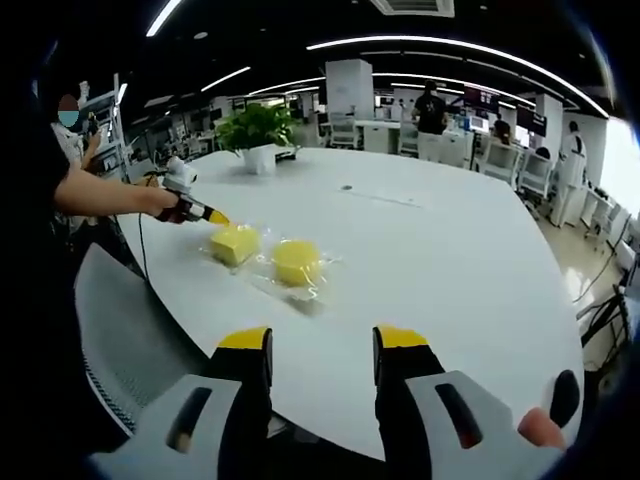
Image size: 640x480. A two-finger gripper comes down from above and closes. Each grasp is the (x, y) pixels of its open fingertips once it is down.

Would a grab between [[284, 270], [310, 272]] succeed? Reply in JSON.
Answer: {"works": false, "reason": "too_narrow"}

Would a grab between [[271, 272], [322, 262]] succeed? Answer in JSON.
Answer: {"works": true}

